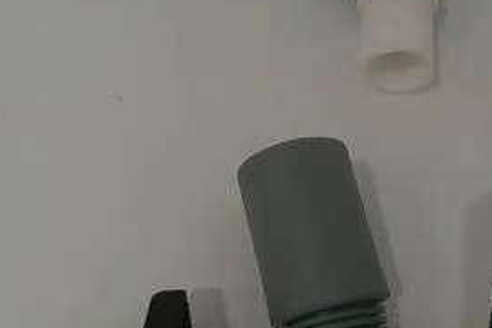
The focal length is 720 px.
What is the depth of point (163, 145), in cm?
19.4
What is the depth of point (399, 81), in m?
0.199
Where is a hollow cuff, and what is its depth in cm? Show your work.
Pixel: (310, 233)
Endpoints: (286, 141), (329, 306)
Apparent size = sqrt((329 - 286)^2 + (306 - 141)^2) = 171 px
Actual size ≈ 4.0 cm
Depth = focal length * actual size / apparent size = 720 * 4.0 / 171 = 16.8 cm
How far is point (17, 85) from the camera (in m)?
0.203
